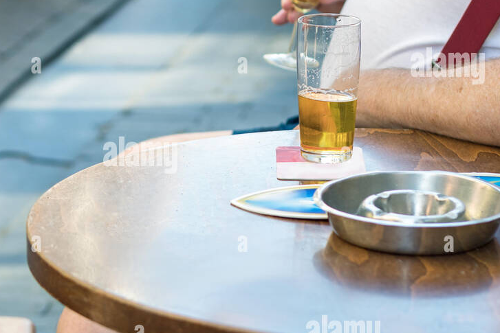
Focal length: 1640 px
> Can you measure the pink coaster at 316,169 to the glass of beer at 327,85?
0.09 m
> Give me the width of the glass of beer at 327,85, please.
0.06 m
> What's your best estimate of how long the pink coaster at 316,169 is?
0.09 m
> What does the glass of beer at 327,85 measure lengthwise?
0.15 m
